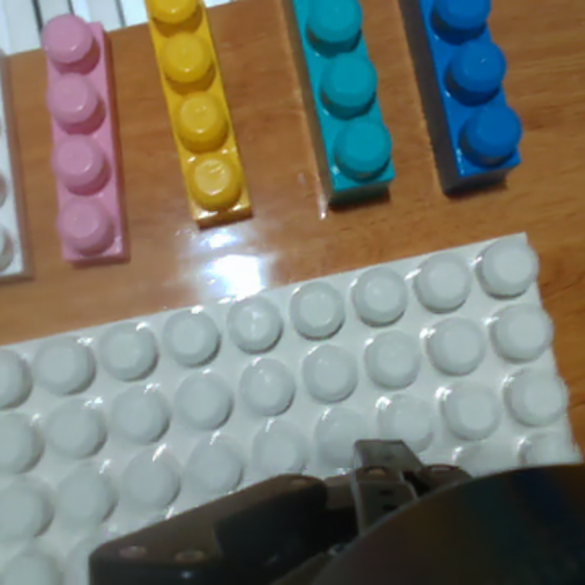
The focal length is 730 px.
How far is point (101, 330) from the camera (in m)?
0.368
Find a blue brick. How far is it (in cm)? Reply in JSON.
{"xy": [457, 56], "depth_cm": 35.7}
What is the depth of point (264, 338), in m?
0.356
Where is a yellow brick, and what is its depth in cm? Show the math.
Location: (179, 26)
Edges: (170, 115), (225, 102)
Span in the image = √((225 − 170)² + (115 − 102)²) = 57 px
Real span ≈ 2.9 cm
Distance from the camera = focal length × real span / span in the image = 730 × 2.9 / 57 = 37.1 cm
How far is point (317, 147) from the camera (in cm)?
38.6
